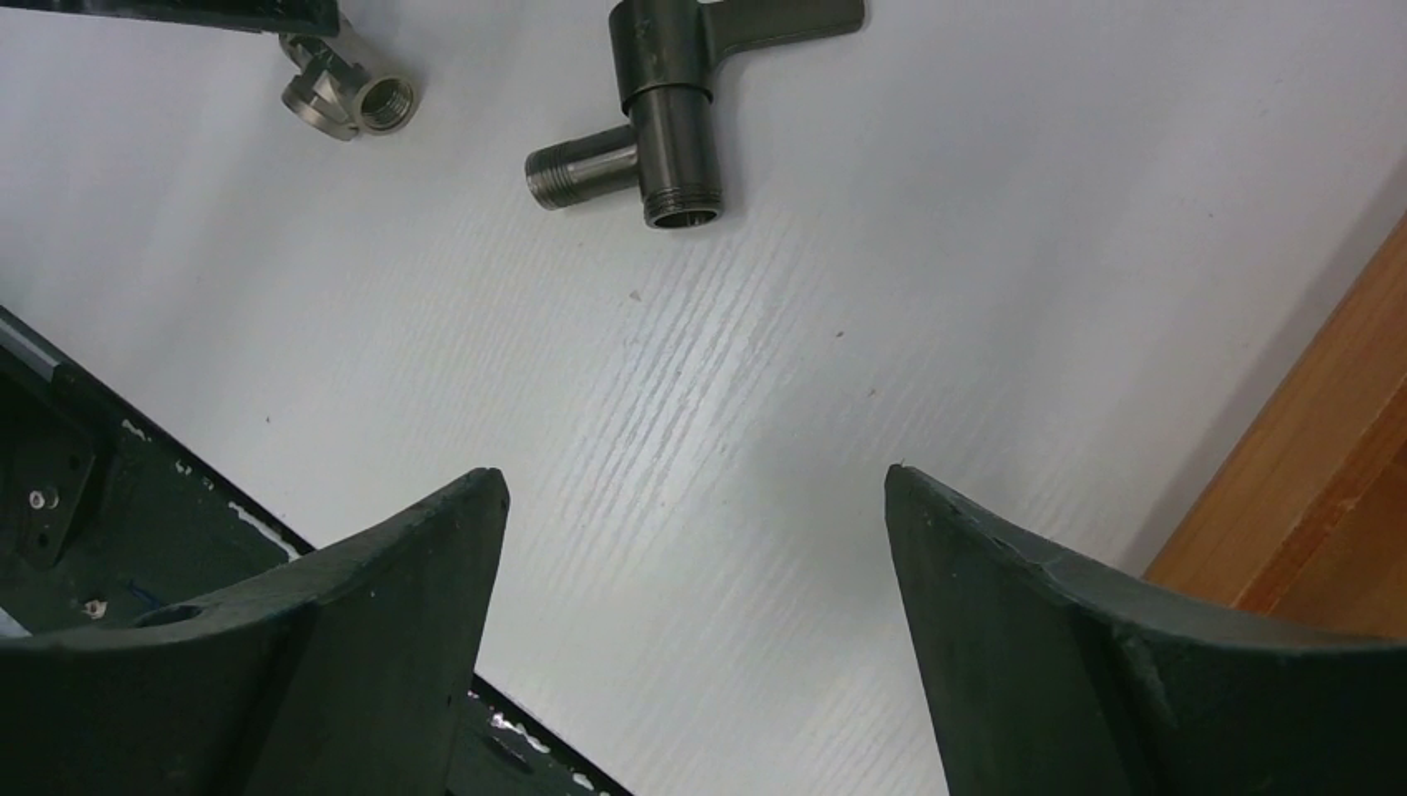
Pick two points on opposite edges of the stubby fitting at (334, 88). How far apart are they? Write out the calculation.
True size ≈ 3.6 cm
Edge pixels: (303, 120), (373, 49)
Size in pixels = √((373 - 303)² + (120 - 49)²) = 100 px
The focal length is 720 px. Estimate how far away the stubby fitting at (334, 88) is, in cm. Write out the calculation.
Depth = focal length × true size / size in pixels = 720 × 3.6 / 100 = 25.9 cm
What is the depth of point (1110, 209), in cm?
20.2
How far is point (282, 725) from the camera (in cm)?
7.0
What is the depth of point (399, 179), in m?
0.269
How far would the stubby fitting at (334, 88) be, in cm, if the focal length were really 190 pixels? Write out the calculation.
Depth = focal length × true size / size in pixels = 190 × 3.6 / 100 = 6.8 cm
